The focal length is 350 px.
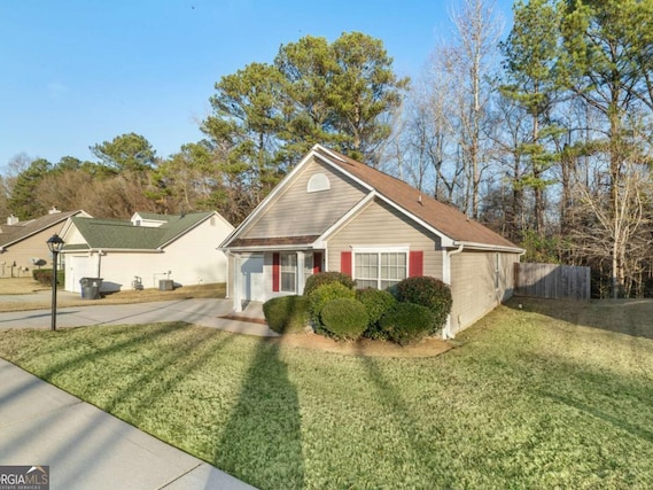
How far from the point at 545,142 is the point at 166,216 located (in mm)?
26436

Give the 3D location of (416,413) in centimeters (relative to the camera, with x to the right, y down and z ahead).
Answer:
(120, 225, 455)

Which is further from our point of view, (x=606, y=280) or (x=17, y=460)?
(x=606, y=280)

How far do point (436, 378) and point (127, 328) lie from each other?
27.7 ft

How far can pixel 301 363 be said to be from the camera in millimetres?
6941

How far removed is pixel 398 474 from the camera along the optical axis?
10.7 ft

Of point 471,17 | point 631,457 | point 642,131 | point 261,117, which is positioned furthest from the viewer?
point 261,117

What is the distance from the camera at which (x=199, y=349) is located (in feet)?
25.6

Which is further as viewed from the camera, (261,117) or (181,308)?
(261,117)

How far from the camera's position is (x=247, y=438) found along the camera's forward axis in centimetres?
392

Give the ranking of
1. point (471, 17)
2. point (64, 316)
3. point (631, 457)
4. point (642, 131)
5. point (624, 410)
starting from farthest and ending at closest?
point (471, 17) > point (642, 131) > point (64, 316) > point (624, 410) > point (631, 457)

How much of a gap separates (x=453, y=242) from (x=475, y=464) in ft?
19.2

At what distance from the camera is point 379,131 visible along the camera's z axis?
2440cm

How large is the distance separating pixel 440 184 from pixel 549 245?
11298 millimetres

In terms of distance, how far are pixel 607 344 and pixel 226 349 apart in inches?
358

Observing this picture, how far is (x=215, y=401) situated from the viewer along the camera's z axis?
16.4ft

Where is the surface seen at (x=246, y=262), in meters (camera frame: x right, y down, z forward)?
(-3.73, 0.80, 16.38)

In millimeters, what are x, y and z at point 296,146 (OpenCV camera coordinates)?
(-1979, -6692, 23499)

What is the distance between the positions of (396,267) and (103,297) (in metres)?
15.9

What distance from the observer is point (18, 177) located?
156ft

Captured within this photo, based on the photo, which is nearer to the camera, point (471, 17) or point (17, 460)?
point (17, 460)

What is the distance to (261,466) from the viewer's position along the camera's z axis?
3.41 meters

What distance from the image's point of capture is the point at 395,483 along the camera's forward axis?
312cm
